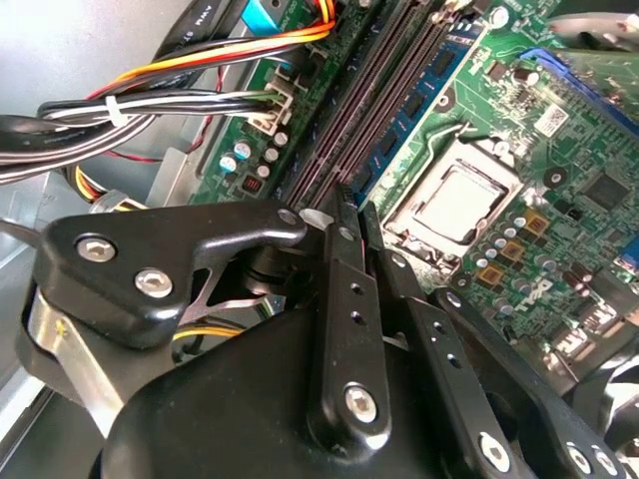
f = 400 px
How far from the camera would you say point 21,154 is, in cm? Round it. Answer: 12
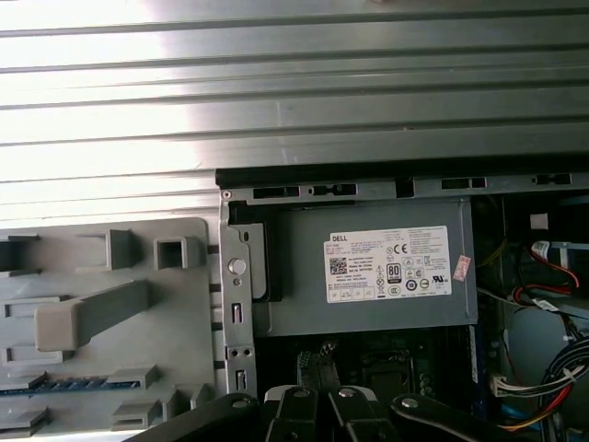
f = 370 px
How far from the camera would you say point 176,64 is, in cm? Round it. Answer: 38
